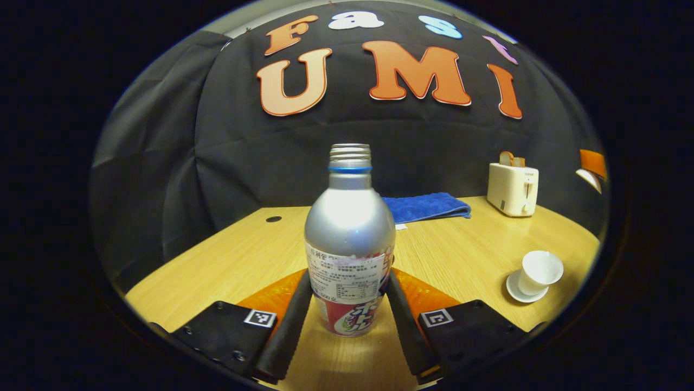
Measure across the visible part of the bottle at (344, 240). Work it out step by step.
Actual size ~ 4.8 cm
Edges: (305, 240), (394, 240)
Apparent size = 394 - 305 = 89 px
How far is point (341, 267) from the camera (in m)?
0.082
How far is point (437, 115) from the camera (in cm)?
37.1
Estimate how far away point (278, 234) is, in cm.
33.9
